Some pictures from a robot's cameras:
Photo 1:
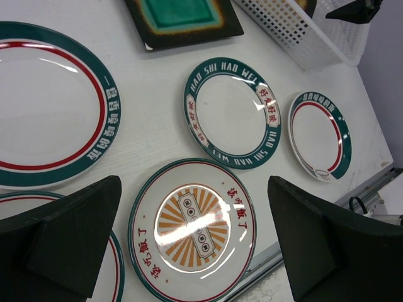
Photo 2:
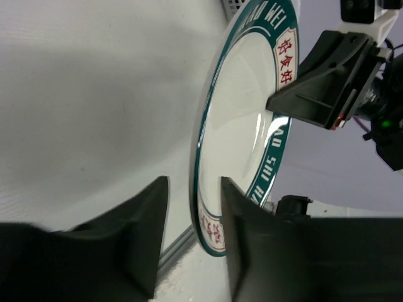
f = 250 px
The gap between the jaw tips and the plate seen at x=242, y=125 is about 3 in.
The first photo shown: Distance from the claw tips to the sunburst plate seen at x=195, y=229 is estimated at 9 in.
